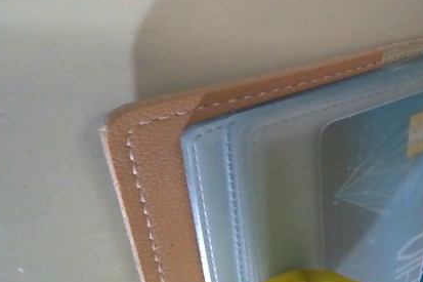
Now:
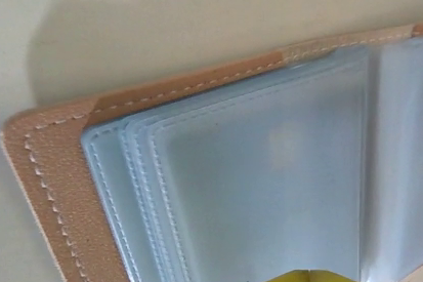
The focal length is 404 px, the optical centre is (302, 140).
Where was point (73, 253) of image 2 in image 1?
[156, 258]
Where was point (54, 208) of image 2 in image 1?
[145, 210]
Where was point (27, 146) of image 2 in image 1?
[128, 142]
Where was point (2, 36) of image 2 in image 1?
[117, 22]
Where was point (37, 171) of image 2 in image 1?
[134, 170]
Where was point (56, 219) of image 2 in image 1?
[145, 222]
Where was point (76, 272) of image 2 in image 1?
[156, 277]
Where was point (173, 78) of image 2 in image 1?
[276, 75]
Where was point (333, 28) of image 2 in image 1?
out of view
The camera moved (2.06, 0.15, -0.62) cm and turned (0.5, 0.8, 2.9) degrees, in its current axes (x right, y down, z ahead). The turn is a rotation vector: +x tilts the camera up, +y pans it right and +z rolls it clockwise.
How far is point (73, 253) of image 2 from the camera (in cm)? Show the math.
Match in image 1: (156, 258)
Lens distortion: small
Without the rotation = (156, 258) rotated by (-0.5, -0.8, -2.9) degrees = (156, 270)
Shift in x = 156 - 73 = 83 px
Pixels from centre = 156 - 302 = -146 px
Depth = (focal length × move right - pixels from centre × move ahead) / shift = (404 × 2.06 - (-146) × (-0.62)) / 83 = (832.24 - 90.52) / 83 = 741.72 / 83 = 8.9 cm
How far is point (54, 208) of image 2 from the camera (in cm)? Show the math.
Match in image 1: (145, 210)
Lens distortion: small
Without the rotation = (145, 210) rotated by (-0.5, -0.8, -2.9) degrees = (142, 222)
Shift in x = 142 - 54 = 88 px
Pixels from centre = 142 - 302 = -160 px
Depth = (focal length × move right - pixels from centre × move ahead) / shift = (404 × 2.06 - (-160) × (-0.62)) / 88 = (832.24 - 99.2) / 88 = 733.04 / 88 = 8.3 cm
